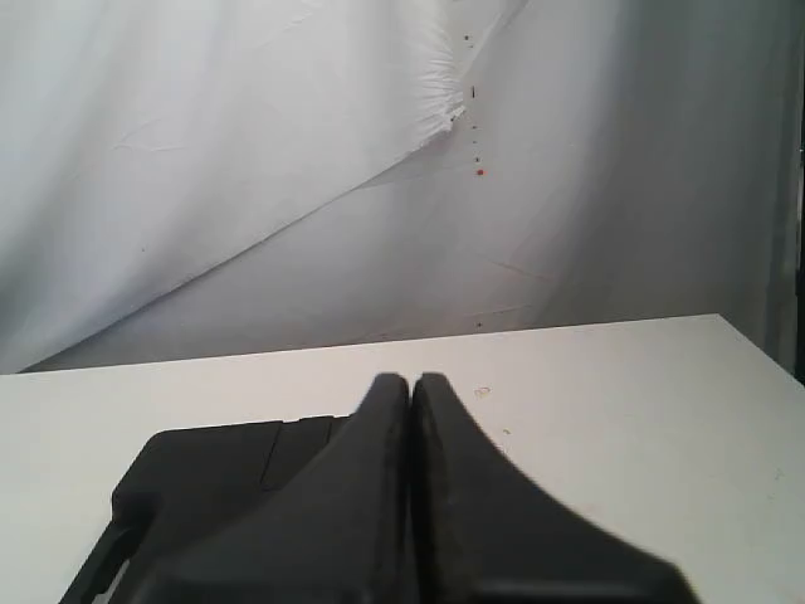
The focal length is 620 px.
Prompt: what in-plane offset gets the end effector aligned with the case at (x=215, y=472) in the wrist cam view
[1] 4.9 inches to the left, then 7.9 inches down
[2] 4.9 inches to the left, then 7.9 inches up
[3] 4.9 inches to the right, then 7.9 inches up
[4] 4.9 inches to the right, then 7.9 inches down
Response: 1

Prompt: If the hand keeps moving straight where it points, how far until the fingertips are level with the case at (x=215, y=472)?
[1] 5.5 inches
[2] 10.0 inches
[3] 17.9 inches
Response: 2

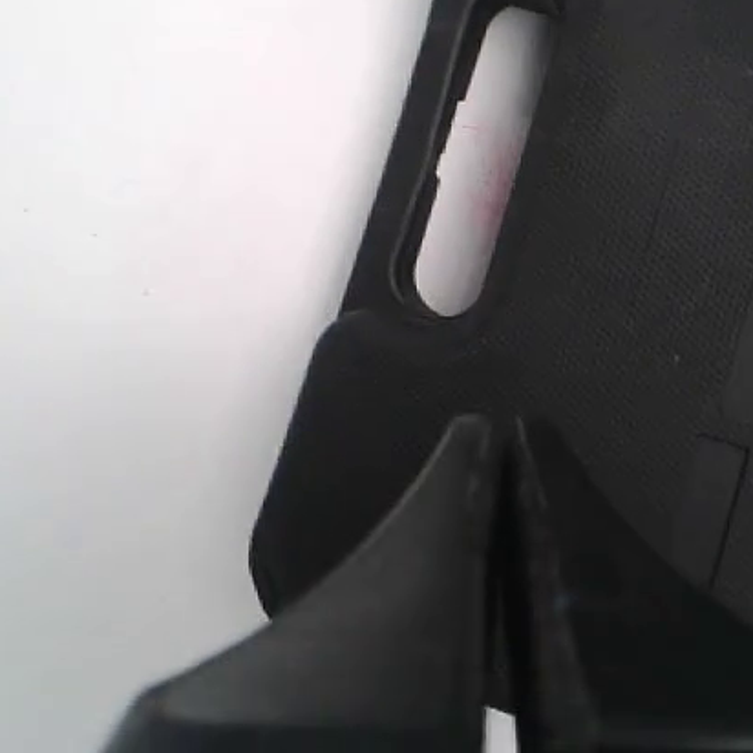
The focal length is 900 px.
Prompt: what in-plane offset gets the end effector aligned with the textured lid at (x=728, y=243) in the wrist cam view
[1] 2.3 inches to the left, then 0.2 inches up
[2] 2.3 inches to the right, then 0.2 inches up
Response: 2

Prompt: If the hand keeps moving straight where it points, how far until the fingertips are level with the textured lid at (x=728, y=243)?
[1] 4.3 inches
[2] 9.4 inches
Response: 1

